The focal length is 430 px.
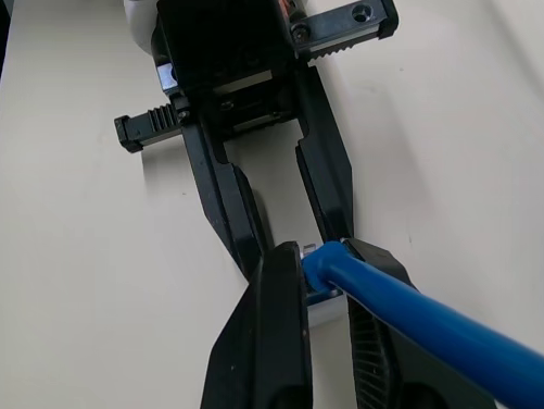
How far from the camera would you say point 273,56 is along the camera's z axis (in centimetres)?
13.4

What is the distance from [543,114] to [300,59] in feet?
0.402

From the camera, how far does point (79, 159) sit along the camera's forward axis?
20.2 centimetres

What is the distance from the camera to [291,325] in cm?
6.6

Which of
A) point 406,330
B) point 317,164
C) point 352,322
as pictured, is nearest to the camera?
point 406,330

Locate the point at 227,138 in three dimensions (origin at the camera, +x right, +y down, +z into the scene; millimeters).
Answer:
(-18, -27, 179)

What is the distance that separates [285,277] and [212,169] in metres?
0.081

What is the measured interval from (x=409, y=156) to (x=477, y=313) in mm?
70

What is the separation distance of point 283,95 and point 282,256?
0.088m

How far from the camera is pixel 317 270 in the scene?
0.084 m

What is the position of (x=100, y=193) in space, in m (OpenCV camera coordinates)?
(-0.077, -0.005, 0.193)

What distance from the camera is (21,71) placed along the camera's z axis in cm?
23.1

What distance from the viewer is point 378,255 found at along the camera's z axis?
0.085 meters

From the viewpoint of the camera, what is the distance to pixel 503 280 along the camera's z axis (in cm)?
16.6

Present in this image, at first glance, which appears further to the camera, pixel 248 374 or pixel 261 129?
pixel 261 129

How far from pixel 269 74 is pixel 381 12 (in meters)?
0.043

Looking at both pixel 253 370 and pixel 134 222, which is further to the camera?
pixel 134 222

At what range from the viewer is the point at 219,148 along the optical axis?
15.7cm

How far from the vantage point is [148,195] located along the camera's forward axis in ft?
0.620

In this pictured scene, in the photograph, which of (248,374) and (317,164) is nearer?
(248,374)

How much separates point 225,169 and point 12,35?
180 millimetres

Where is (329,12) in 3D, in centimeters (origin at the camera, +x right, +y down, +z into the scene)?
(1.9, -6.4, 14.4)

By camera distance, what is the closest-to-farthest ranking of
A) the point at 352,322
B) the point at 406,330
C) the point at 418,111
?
the point at 406,330
the point at 352,322
the point at 418,111
